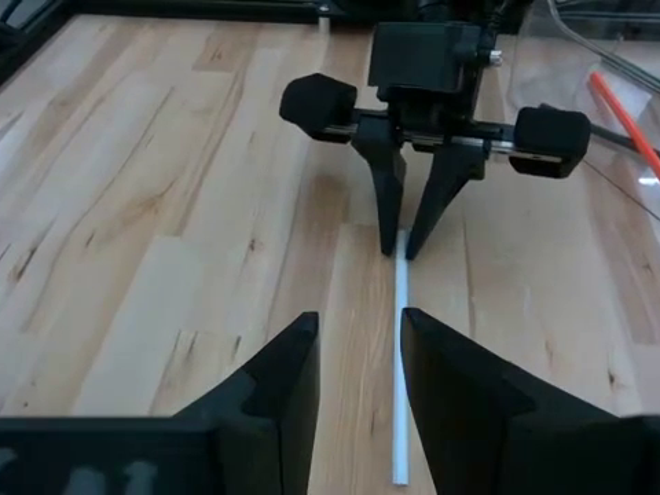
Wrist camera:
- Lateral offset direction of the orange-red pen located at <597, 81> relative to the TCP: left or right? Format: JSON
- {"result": "right"}
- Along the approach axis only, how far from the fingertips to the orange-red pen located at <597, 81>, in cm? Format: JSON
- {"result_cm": 35.5}
